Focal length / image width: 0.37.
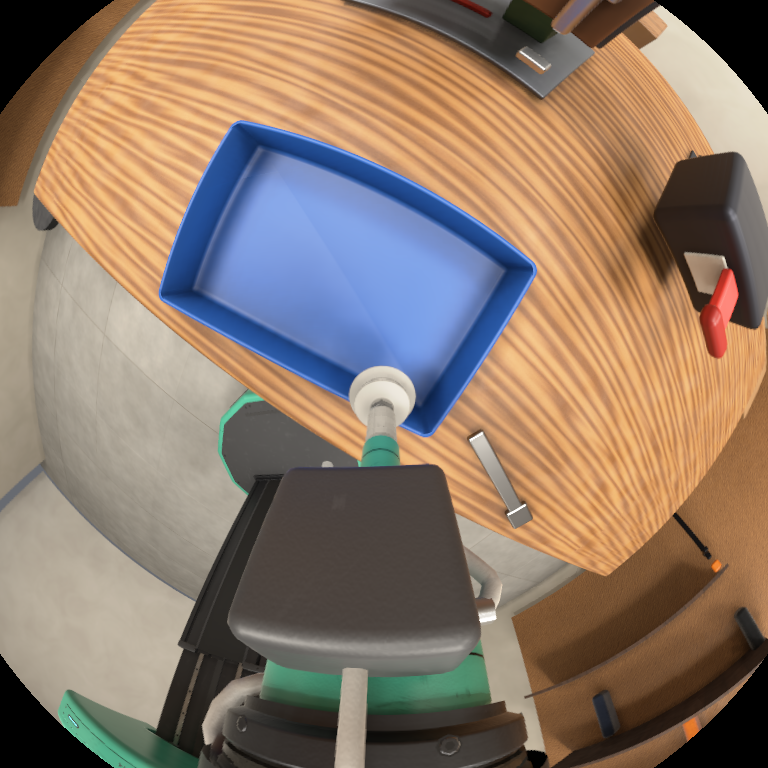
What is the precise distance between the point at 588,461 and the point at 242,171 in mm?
516

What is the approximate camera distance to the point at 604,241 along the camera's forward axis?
0.674ft

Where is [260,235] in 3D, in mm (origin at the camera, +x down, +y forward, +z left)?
(-129, 206, 107)

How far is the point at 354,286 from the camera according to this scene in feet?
0.737

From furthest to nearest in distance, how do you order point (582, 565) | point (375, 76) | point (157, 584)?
point (157, 584) > point (582, 565) > point (375, 76)

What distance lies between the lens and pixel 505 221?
20.7 centimetres

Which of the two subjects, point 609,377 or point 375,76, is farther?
point 609,377

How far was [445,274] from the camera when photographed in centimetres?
22.1

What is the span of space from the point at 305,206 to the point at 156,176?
197 mm

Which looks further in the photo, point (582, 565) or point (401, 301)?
point (582, 565)

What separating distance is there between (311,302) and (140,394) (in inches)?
57.61

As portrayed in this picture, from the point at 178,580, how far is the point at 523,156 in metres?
3.528

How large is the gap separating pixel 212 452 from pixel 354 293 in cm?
132.6

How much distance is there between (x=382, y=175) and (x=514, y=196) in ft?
0.420

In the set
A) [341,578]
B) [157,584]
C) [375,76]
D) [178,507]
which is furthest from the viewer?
[157,584]

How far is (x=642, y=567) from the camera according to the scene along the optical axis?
1014mm

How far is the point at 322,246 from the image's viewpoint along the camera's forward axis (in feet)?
0.695

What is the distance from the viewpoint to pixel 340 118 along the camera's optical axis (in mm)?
171

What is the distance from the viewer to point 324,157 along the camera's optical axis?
0.533 feet

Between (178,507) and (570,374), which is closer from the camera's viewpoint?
(570,374)

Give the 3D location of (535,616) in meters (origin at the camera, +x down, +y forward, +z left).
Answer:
(1.806, 1.443, -1.177)

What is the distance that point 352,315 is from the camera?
0.234 m

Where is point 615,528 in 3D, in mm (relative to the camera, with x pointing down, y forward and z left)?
(288, 378, -462)
